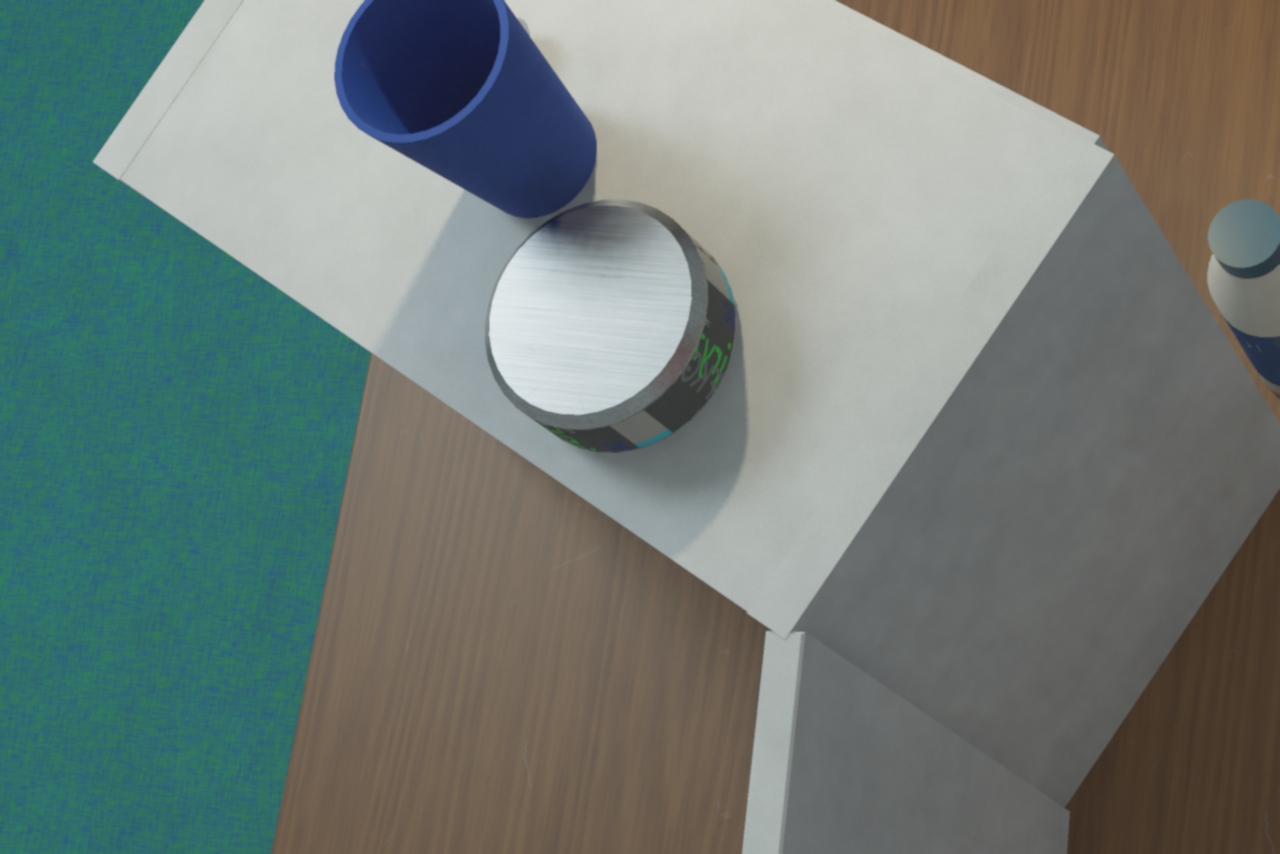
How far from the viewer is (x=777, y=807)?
826 mm

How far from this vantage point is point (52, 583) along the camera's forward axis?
7.971 ft

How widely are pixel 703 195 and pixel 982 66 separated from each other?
1.318 ft

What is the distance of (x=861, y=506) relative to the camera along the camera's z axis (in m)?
0.847

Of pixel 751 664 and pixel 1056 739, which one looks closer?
pixel 1056 739

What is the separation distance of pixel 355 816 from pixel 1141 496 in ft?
1.535

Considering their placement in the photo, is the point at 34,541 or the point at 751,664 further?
the point at 34,541

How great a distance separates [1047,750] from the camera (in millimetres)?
1083

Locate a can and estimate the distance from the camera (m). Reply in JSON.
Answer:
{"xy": [610, 326], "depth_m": 0.868}

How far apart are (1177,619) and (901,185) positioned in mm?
333

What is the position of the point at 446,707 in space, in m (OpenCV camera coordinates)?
(-0.098, 0.142, 1.283)

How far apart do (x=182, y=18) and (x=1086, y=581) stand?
176.1 centimetres

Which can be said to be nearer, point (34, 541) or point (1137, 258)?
point (1137, 258)

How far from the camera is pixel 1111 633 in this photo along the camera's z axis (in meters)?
1.071

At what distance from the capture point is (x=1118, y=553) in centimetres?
103.2

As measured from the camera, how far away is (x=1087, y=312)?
35.23 inches

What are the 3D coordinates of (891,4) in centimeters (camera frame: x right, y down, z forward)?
(12.9, -21.7, 130.4)

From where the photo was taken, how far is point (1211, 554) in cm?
111.6
